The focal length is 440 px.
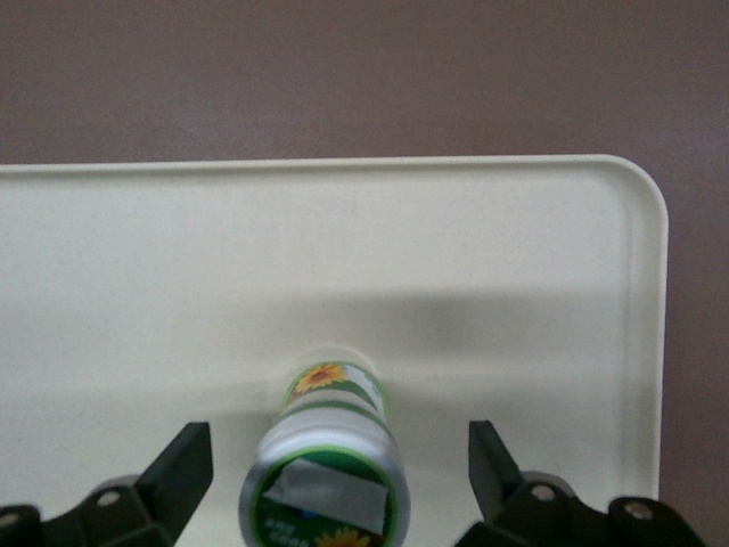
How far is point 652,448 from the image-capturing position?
222 mm

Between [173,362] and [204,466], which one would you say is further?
[173,362]

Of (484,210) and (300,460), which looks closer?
(300,460)

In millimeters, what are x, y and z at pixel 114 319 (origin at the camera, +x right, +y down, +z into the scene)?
(-125, 22, 213)

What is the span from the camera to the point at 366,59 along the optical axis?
20.9 cm

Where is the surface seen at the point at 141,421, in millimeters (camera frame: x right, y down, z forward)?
(-114, 73, 217)

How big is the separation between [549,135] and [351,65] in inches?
4.03

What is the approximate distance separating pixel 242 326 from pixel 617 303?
0.189 m

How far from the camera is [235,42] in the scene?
206 millimetres

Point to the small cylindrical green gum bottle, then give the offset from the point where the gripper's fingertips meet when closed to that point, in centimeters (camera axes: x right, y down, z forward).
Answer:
[328,457], offset (-0.3, 0.3, -2.1)

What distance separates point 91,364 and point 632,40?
0.310m

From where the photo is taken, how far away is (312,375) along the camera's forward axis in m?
0.200

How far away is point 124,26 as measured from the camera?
203 millimetres

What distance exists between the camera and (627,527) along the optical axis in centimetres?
8.5

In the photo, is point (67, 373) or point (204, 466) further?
point (67, 373)

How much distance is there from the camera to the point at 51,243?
0.209 m

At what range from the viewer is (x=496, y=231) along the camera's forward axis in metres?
0.217

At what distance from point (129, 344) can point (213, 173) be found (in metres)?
0.093

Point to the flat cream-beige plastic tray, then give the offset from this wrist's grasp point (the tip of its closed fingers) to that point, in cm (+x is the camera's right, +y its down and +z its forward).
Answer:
(161, 262), offset (-9.1, -5.9, 5.7)
